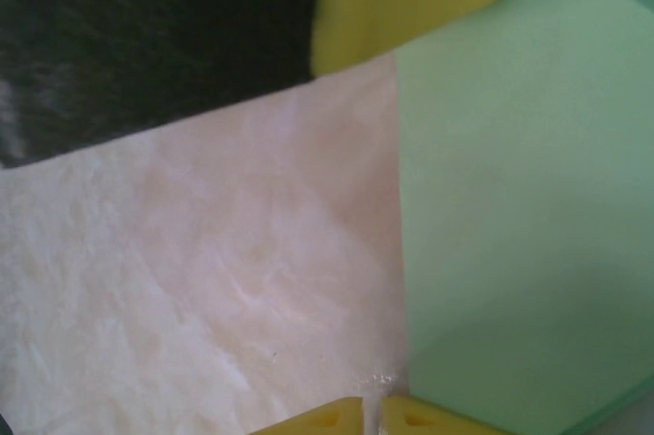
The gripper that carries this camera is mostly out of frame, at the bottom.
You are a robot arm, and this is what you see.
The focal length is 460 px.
Relative to where the gripper currently aims, the thin mint-green paper sheet @ (572,153) lies 31 mm to the right and 54 mm up.
